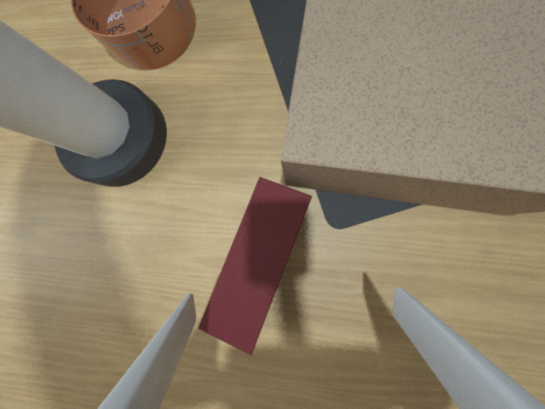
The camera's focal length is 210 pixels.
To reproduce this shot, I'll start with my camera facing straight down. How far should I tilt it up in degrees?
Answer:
10 deg
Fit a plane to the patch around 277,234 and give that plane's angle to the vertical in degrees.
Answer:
90 deg
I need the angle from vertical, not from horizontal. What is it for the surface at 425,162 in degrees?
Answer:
90 deg
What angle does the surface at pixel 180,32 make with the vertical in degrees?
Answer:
6 deg
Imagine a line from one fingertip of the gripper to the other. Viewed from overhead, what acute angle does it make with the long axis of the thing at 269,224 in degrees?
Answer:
67 deg
